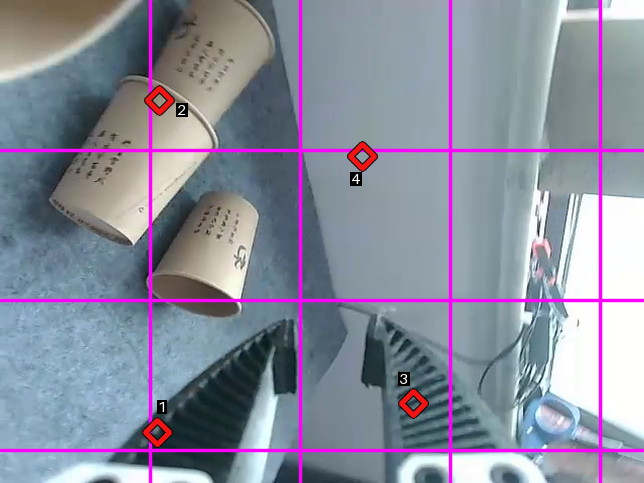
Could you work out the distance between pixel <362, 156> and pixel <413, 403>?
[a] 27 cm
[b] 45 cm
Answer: [b] 45 cm
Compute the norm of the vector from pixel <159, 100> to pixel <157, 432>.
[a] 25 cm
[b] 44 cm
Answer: [a] 25 cm
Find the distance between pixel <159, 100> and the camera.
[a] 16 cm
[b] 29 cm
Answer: [b] 29 cm
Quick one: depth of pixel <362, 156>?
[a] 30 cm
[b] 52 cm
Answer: [b] 52 cm
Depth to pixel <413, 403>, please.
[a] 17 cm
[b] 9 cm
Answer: [b] 9 cm
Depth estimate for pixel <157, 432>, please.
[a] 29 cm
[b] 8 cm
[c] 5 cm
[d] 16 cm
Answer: [b] 8 cm
